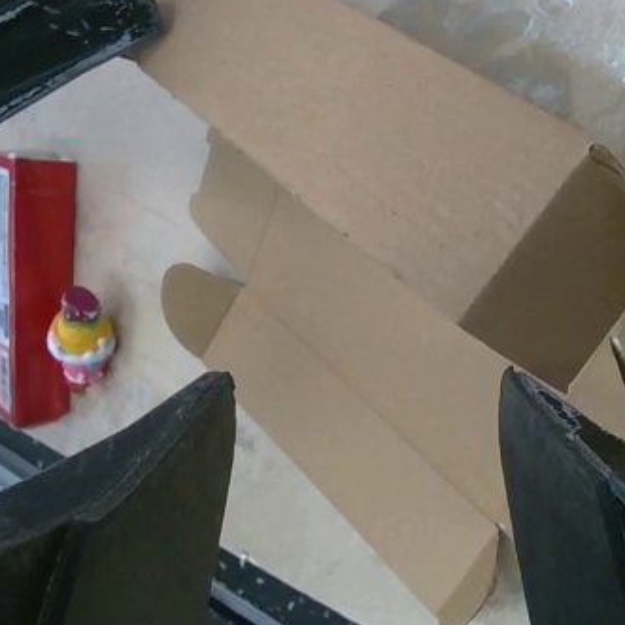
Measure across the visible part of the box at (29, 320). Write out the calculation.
Physical size ≈ 18.5 cm
Edges: (29, 157), (29, 425)
Size in the image = 425 − 157 = 268 px
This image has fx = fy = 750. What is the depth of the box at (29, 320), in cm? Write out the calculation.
Depth = focal length × physical size ÷ size in the image = 750 × 18.5 ÷ 268 = 51.8 cm
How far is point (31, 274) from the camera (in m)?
0.494
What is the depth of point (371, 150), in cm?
18.6
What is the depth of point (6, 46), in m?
0.222
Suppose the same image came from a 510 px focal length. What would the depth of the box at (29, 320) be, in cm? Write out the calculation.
Depth = focal length × physical size ÷ size in the image = 510 × 18.5 ÷ 268 = 35.2 cm
